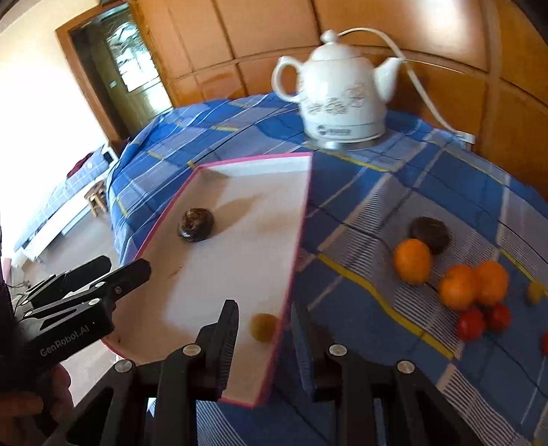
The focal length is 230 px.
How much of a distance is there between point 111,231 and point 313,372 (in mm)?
1750

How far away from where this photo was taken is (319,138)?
36.5cm

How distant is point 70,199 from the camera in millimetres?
1477

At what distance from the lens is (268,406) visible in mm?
130

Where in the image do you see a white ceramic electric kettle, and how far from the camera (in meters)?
(338, 92), 0.288 meters

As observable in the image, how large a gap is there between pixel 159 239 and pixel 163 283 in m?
0.07

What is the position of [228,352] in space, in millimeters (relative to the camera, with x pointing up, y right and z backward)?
(-49, -17, -76)

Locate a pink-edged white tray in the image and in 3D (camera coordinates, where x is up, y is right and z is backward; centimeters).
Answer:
[232,178], at (7.0, -6.5, -35.5)

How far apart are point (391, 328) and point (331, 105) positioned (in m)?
0.30

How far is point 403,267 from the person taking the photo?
169 mm

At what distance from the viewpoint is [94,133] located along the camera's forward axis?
1.84 meters

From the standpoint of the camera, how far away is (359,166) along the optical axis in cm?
30.6

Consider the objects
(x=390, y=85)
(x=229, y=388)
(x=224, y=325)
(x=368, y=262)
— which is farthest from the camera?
(x=390, y=85)

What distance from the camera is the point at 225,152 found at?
41.9 cm

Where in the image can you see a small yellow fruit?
(535, 293)

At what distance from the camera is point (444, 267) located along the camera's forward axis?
177mm

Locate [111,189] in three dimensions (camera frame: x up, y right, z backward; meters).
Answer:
(0.108, -0.463, -0.537)

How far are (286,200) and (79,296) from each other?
0.795 ft

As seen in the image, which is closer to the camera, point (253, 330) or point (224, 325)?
point (224, 325)

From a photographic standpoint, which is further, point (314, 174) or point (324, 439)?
point (314, 174)
